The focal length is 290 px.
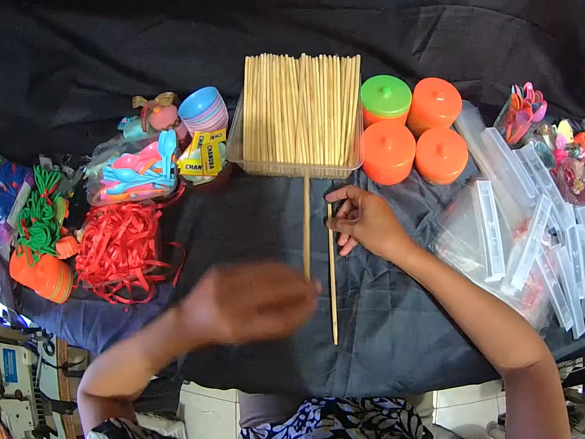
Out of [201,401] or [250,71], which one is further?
[201,401]

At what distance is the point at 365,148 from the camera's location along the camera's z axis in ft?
1.273

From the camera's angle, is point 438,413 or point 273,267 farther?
point 438,413

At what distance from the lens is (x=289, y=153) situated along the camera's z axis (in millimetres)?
413

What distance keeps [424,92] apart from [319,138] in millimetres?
183

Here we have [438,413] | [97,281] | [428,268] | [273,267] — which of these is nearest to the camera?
[273,267]

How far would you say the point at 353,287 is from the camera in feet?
1.183

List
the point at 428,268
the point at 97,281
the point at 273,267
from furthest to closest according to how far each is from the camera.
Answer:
the point at 97,281, the point at 428,268, the point at 273,267

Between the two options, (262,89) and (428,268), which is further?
(262,89)

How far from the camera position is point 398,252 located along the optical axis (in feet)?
1.031

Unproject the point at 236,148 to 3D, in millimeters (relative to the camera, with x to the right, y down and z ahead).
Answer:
(-89, -110, 430)

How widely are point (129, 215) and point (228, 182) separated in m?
0.167

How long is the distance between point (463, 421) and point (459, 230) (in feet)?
3.177

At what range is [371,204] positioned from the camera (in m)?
0.342

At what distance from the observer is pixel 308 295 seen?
0.751ft

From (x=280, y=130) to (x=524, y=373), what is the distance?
0.461 meters

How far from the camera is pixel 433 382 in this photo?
11.55 inches

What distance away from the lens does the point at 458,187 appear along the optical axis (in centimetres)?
39.3

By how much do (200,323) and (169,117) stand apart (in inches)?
14.81

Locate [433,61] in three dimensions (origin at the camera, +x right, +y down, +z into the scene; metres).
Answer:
(0.237, -0.278, 0.398)

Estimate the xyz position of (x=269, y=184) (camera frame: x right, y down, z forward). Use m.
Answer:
(-0.035, -0.053, 0.433)

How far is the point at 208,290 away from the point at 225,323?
3.6 cm

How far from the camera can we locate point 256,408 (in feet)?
1.407
